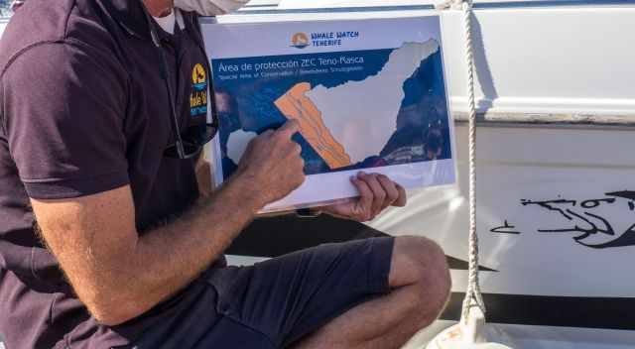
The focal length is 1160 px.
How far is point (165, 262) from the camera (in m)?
1.65
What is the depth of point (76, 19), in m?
1.55
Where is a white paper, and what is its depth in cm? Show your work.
Location: (336, 99)
Opposite edges: (213, 77), (451, 123)
Span in pixels = √((451 - 213)² + (123 - 77)²) = 242 px
Physical span ≈ 40.0 cm
Distance = focal length · physical span / span in pixels = 1160 · 40.0 / 242 = 191.7 cm
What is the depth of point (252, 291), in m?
1.85
